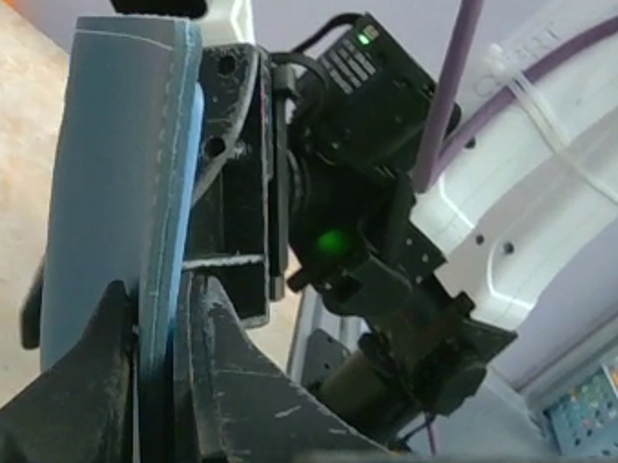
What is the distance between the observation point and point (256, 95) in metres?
0.288

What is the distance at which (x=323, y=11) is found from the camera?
2.569 ft

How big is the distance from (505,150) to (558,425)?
1.862 ft

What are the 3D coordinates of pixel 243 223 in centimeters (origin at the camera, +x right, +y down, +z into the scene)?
(-2.5, -0.3, 28.8)

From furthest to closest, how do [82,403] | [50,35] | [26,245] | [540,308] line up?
[540,308] → [50,35] → [26,245] → [82,403]

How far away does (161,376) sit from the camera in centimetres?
11.0

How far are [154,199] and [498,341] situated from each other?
17.40 inches

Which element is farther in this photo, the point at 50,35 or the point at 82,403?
the point at 50,35

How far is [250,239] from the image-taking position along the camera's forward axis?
28.8 cm

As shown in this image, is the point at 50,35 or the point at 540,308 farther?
the point at 540,308

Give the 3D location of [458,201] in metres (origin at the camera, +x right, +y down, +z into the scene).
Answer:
(0.074, -0.016, 0.425)

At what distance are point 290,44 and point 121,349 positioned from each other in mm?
721

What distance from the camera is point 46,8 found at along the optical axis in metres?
0.802

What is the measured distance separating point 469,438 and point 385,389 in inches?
9.37

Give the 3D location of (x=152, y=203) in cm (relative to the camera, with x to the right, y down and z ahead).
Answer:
(-2.4, -0.4, 11.9)

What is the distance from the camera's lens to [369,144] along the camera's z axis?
381 millimetres

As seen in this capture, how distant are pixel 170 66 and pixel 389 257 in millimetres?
305

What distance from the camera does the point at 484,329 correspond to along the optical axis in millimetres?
518

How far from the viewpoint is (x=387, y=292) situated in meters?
0.424

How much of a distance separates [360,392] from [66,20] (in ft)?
1.658

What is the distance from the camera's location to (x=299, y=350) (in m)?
0.657

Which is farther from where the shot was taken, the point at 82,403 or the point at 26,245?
the point at 26,245

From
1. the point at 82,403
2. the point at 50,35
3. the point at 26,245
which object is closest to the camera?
the point at 82,403
